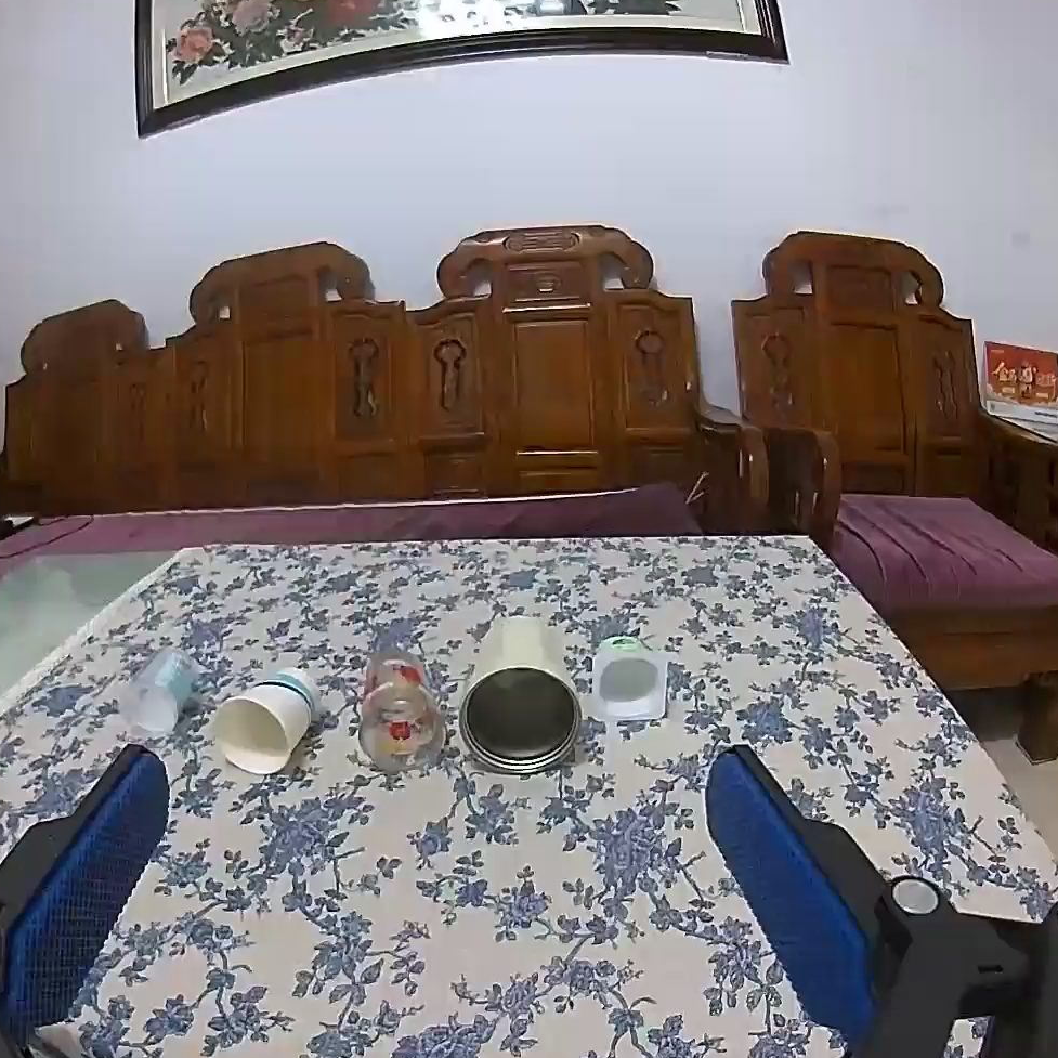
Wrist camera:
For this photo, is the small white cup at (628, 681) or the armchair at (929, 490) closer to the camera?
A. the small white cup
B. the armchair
A
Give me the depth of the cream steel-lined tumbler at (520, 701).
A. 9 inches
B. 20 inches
B
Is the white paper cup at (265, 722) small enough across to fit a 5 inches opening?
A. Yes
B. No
A
